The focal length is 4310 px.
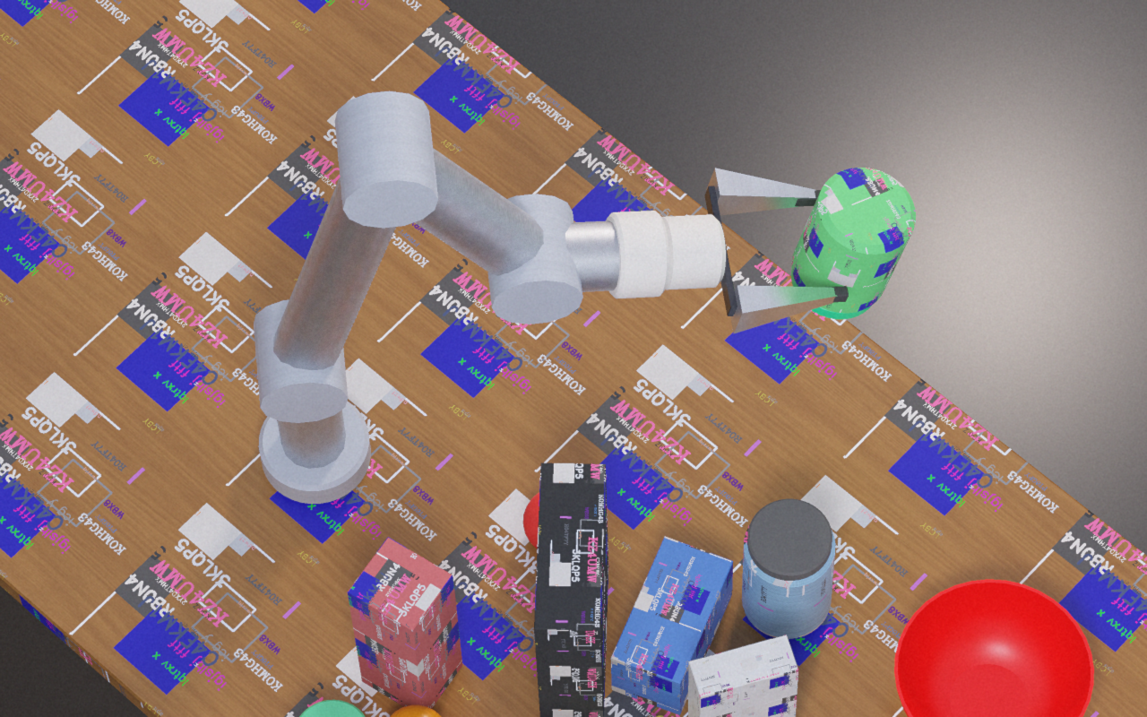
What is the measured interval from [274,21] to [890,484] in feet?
2.56

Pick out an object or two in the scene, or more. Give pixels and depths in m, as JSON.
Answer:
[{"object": "box", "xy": [671, 625], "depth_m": 3.859}]

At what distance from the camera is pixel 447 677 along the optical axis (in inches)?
153.53

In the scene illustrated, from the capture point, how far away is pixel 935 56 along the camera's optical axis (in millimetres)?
4973

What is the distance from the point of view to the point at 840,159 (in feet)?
16.12

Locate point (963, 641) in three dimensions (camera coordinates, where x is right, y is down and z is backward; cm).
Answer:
(35.4, 25.6, -391.1)

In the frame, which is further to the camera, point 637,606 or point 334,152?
point 334,152

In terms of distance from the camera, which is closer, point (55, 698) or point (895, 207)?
point (895, 207)

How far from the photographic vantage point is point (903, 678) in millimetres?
3862

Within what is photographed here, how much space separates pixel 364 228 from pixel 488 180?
57.4 centimetres

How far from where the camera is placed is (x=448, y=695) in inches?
154.06

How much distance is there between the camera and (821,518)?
383.2 cm

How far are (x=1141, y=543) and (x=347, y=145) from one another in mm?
1453

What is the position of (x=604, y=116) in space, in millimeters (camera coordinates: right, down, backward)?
(35, -277, -4946)

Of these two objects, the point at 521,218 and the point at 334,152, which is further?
the point at 334,152

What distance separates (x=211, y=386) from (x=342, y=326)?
1.149 ft

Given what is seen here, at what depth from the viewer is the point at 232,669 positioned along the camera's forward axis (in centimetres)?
392.9

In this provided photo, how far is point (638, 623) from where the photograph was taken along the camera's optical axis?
386.1 centimetres
